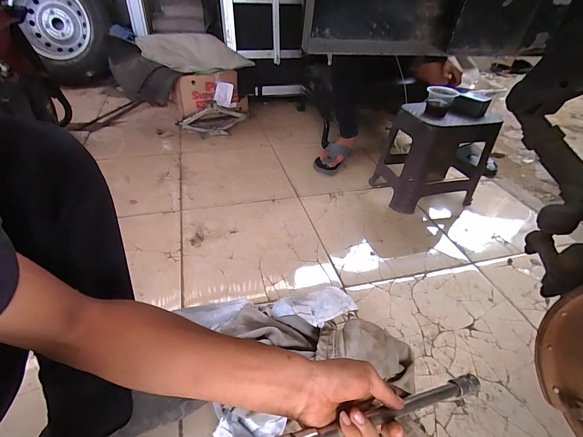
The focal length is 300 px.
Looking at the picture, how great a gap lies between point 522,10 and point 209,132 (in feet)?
3.807

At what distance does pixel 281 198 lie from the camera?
1.057m

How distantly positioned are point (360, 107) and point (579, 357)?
128.9cm

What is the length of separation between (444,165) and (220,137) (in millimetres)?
937

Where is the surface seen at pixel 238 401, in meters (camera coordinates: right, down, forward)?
(-0.054, 0.185, 0.295)

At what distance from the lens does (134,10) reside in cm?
152.2

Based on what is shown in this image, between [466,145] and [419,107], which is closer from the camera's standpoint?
[419,107]

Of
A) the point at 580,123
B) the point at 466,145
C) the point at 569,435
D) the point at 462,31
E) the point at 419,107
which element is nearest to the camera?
the point at 462,31

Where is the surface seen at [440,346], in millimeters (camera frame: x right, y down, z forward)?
(329, 283, 669)

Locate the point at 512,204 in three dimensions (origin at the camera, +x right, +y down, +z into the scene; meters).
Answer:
(0.797, -0.051, 1.106)

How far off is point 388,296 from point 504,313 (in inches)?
10.57

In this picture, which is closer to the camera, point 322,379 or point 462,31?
point 322,379

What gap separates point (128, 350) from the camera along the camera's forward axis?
11.87 inches

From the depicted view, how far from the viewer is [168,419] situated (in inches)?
18.92

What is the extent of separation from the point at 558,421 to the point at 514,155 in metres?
1.049

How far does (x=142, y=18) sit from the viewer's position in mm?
1570

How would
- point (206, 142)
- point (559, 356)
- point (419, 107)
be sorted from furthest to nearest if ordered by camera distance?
point (206, 142) → point (419, 107) → point (559, 356)

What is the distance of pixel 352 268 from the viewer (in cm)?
83.1

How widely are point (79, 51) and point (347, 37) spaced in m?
1.659

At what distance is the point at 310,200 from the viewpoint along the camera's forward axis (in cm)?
105.7

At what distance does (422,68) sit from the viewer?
109.8cm

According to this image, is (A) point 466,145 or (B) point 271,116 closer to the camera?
(A) point 466,145

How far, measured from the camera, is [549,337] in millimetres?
319
